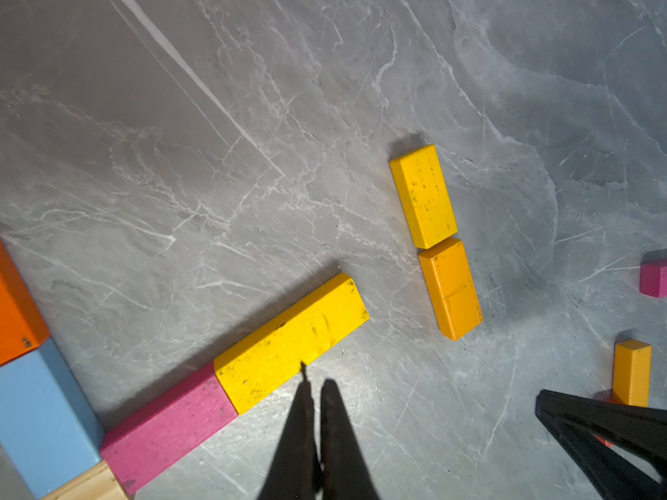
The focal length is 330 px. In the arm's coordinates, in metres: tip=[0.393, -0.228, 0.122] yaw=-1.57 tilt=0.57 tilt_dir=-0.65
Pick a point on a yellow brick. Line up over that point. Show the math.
Yellow brick: pixel (292, 341)
Going straight down, the gripper lands at: (256, 300)
Gap right in the image ≈ 0.018 m
Gap up in the image ≈ -0.021 m
Image right, in the arm's axes = (cos(yaw), sin(yaw)) = (cos(-1.57), sin(-1.57)) = (0.001, -1.000)
Image up, in the arm's axes = (-sin(yaw), cos(yaw)) = (1.000, 0.001)
Move = gap right × image right + gap up × image up = 0.018 × (0.001, -1.000) + (-0.021) × (1.000, 0.001) = (-0.021, -0.018) m
Goal = tip + move = (0.393, -0.228) + (-0.021, -0.018) = (0.372, -0.246) m
Length of the move = √((-0.021)² + (-0.018)²) = 0.028 m
Lined up before the move (within 0.02 m)? 0.028 ≥ 0.02, so no
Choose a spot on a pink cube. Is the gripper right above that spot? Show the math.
Pink cube: pixel (665, 275)
Going straight down, the gripper lands at: (256, 300)
Gap right in the image ≈ 0.392 m
Gap up in the image ≈ -0.013 m, ignoring height (the point only appears above the landing spot because of the viewpoint)
Image right, in the arm's axes = (cos(yaw), sin(yaw)) = (cos(-1.57), sin(-1.57)) = (0.001, -1.000)
Image up, in the arm's axes = (-sin(yaw), cos(yaw)) = (1.000, 0.001)
Move = gap right × image right + gap up × image up = 0.392 × (0.001, -1.000) + (-0.013) × (1.000, 0.001) = (-0.013, -0.392) m
Goal = tip + move = (0.393, -0.228) + (-0.013, -0.392) = (0.380, -0.620) m
Length of the move = √((-0.013)² + (-0.392)²) = 0.392 m
Lined up (within 0.02 m)? 0.392 ≥ 0.02, so no
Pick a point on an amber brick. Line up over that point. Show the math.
Amber brick: pixel (452, 288)
Going straight down, the gripper lands at: (256, 300)
Gap right in the image ≈ 0.132 m
Gap up in the image ≈ -0.001 m
Image right, in the arm's axes = (cos(yaw), sin(yaw)) = (cos(-1.57), sin(-1.57)) = (0.001, -1.000)
Image up, in the arm's axes = (-sin(yaw), cos(yaw)) = (1.000, 0.001)
Move = gap right × image right + gap up × image up = 0.132 × (0.001, -1.000) + (-0.001) × (1.000, 0.001) = (-0.001, -0.132) m
Goal = tip + move = (0.393, -0.228) + (-0.001, -0.132) = (0.392, -0.360) m
Length of the move = √((-0.001)² + (-0.132)²) = 0.132 m
Lined up before the move (within 0.02 m)? 0.132 ≥ 0.02, so no
